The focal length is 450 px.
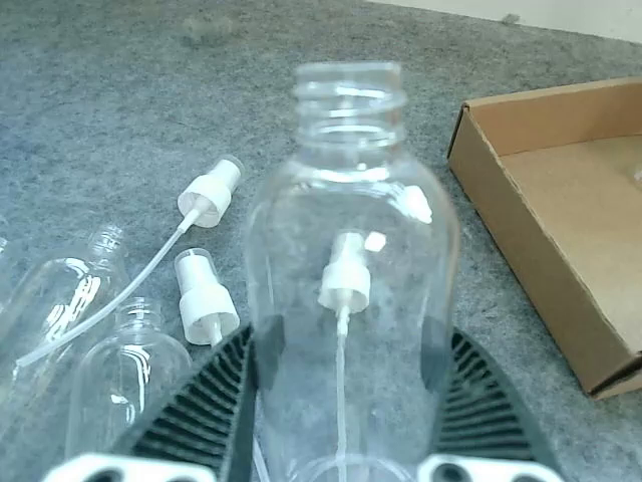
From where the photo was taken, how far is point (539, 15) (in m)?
0.372

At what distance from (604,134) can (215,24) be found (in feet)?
0.989

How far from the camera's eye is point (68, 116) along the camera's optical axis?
29.3 centimetres

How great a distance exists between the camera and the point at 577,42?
1.190ft

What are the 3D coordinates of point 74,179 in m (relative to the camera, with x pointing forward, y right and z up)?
(0.259, -0.147, 0.035)

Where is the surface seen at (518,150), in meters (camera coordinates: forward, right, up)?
(0.274, 0.112, 0.055)

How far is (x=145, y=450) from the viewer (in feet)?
0.307

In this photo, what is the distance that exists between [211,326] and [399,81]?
0.720ft

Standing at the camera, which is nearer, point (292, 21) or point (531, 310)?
point (531, 310)

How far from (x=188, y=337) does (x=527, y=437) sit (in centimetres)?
13.7

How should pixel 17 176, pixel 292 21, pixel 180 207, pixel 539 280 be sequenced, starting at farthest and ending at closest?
pixel 292 21
pixel 17 176
pixel 180 207
pixel 539 280

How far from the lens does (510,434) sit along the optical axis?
10.0 cm

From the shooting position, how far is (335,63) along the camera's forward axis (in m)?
0.335

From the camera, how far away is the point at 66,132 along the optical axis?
0.931 ft

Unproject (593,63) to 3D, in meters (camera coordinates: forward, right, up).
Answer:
(0.344, 0.198, 0.135)

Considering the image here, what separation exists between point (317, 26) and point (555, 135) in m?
0.210

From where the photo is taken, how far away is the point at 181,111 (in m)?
0.299

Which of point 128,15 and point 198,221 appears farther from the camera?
point 128,15

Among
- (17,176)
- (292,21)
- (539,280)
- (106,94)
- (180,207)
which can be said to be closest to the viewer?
(539,280)

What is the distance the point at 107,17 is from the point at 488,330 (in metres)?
0.382

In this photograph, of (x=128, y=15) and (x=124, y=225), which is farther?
(x=128, y=15)

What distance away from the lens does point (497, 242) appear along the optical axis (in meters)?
0.233

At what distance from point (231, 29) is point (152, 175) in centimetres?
17.1
